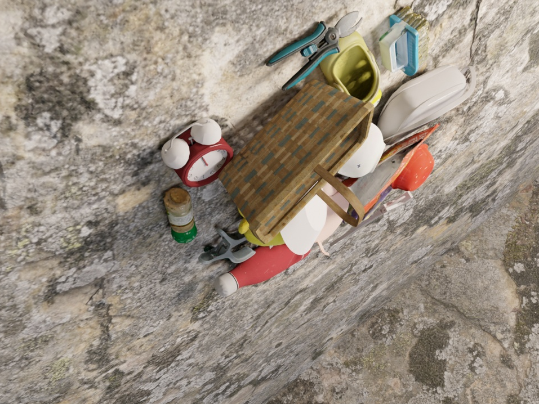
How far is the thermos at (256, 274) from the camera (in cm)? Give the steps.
Edge pixels: (216, 290), (308, 252)
Real size across the line of sight: about 21.5 cm
Apparent size = sqrt((308 - 216)^2 + (290 - 252)^2) = 100 px
Focal length: about 520 px
Distance from the camera = focal length * real size / apparent size = 520 * 21.5 / 100 = 111.8 cm
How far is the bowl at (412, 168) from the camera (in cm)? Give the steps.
Edge pixels: (426, 144), (395, 189)
Real size across the line of sight: about 12.9 cm
Apparent size = sqrt((426 - 395)^2 + (189 - 144)^2) = 55 px
Distance from the camera = focal length * real size / apparent size = 520 * 12.9 / 55 = 122.0 cm
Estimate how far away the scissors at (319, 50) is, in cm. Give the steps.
Edge pixels: (358, 11), (283, 90)
Real size across the line of sight: about 14.8 cm
Apparent size = sqrt((358 - 283)^2 + (90 - 11)^2) = 109 px
Distance from the camera = focal length * real size / apparent size = 520 * 14.8 / 109 = 70.6 cm
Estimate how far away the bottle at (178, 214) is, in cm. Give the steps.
Edge pixels: (174, 186), (186, 243)
Real size across the line of sight: about 8.9 cm
Apparent size = sqrt((186 - 174)^2 + (243 - 186)^2) = 58 px
Distance from the camera = focal length * real size / apparent size = 520 * 8.9 / 58 = 79.8 cm
